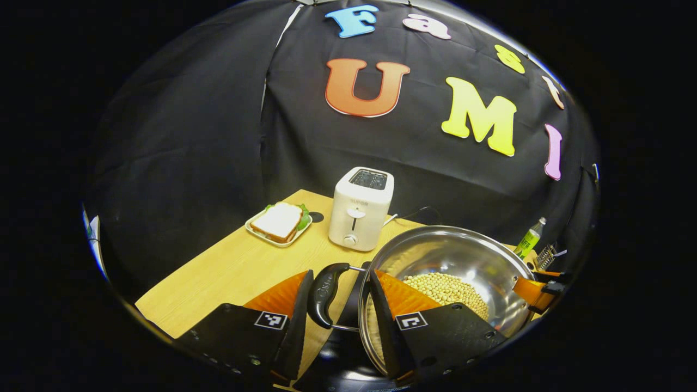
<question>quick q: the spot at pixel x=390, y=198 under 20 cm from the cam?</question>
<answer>No.</answer>
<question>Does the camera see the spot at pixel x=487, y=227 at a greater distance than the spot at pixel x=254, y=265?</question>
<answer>Yes.</answer>
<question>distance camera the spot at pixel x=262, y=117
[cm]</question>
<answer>About 59.0 cm.</answer>
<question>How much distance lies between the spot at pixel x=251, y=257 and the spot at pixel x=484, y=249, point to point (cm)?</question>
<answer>About 44.6 cm.</answer>
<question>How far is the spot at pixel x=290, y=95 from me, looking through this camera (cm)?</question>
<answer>About 55.1 cm.</answer>
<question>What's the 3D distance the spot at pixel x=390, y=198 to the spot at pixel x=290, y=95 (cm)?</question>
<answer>About 60.4 cm.</answer>
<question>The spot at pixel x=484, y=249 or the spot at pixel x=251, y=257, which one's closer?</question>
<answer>The spot at pixel x=484, y=249.</answer>
